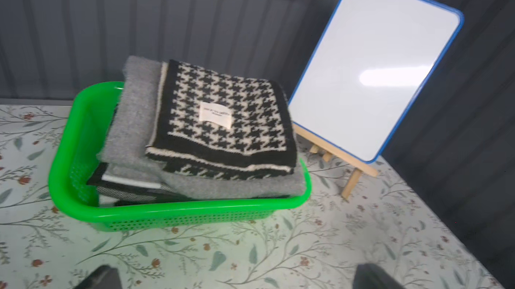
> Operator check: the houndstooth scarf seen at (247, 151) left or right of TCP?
right
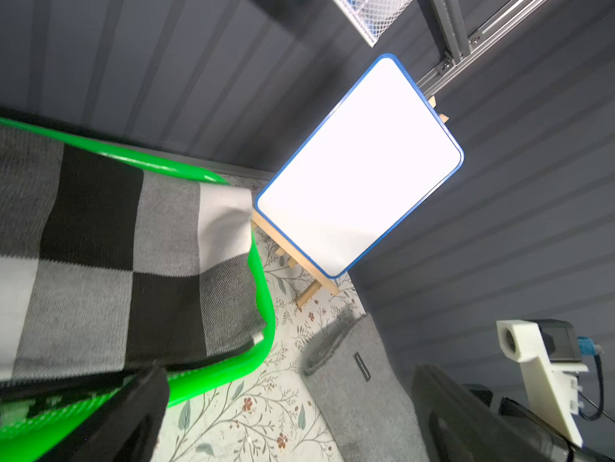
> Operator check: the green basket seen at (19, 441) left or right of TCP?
left
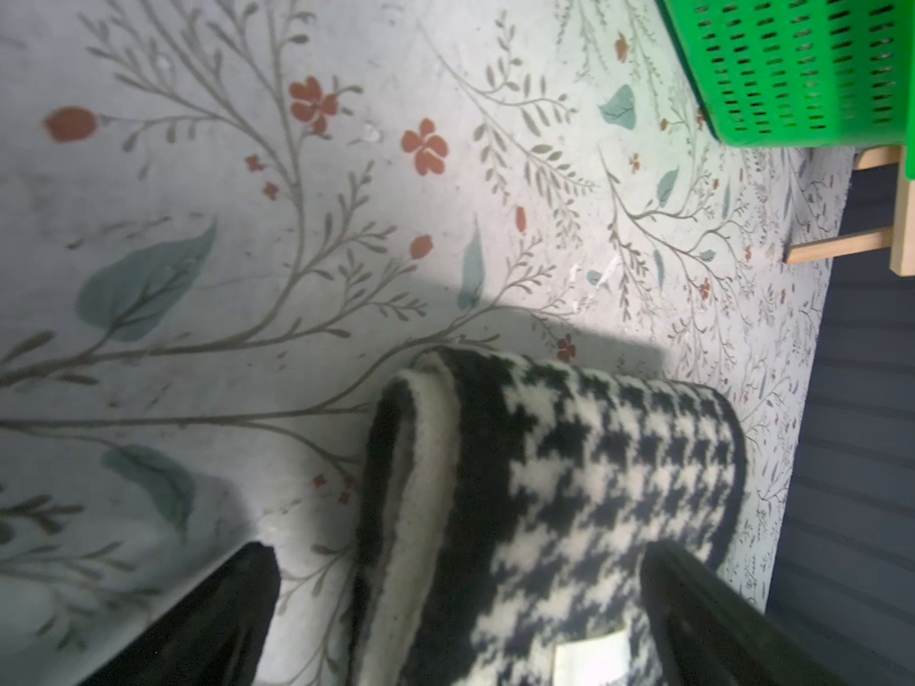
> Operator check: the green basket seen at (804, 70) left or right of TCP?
right
